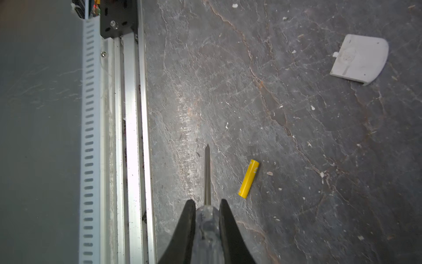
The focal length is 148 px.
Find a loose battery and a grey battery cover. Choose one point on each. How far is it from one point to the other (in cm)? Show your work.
Loose battery: pixel (249, 178), depth ≈ 17.8 cm
Grey battery cover: pixel (360, 59), depth ≈ 16.5 cm
Gap across the image ≈ 17.7 cm
Depth gap = 17.8 - 16.5 = 1.3 cm
Straight-line distance = √(gap across the image² + depth gap²) = √(17.7² + 1.3²) = 17.7 cm
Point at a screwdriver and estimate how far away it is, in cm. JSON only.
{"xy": [207, 173], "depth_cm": 19.2}
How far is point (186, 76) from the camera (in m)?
0.221
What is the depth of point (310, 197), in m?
0.165
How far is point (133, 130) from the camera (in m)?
0.232
